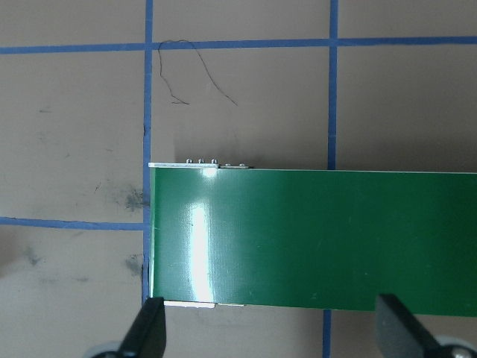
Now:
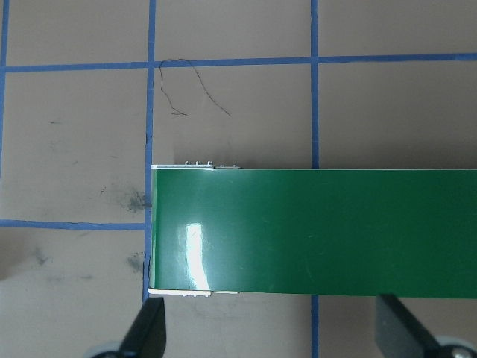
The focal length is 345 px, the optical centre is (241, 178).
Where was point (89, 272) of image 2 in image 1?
[85, 274]
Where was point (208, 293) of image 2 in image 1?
[211, 305]
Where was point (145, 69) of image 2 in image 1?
[142, 52]
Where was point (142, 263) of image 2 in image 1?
[141, 266]
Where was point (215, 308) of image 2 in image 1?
[219, 315]
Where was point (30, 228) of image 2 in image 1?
[21, 226]
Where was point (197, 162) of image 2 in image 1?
[200, 161]
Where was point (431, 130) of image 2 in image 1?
[464, 125]
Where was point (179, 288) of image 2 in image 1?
[180, 298]
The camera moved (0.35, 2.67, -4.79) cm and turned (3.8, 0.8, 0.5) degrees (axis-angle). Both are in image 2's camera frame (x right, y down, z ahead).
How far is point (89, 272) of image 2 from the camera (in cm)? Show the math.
Match in image 1: (85, 274)
Lens distortion: small
Corrected for the turn = (85, 274) rotated by (-3.8, -0.8, -0.5) degrees = (77, 301)
Disparity in y = 301 − 272 = 29 px
Pixels from centre = 301 − 178 = 123 px
Depth = (focal length × move down − pixels from centre × move ahead) / disparity = (345 × 2.67 − 123 × (-4.79)) / 29 = (921.15 − (-589.17)) / 29 = 1510.32 / 29 = 52.1 cm
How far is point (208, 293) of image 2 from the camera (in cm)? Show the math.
Match in image 1: (211, 305)
Lens distortion: small
Corrected for the turn = (211, 305) rotated by (-3.8, -0.8, -0.5) degrees = (206, 332)
Disparity in y = 332 − 293 = 39 px
Pixels from centre = 332 − 178 = 154 px
Depth = (focal length × move down − pixels from centre × move ahead) / disparity = (345 × 2.67 − 154 × (-4.79)) / 39 = (921.15 − (-737.66)) / 39 = 1658.81 / 39 = 42.5 cm
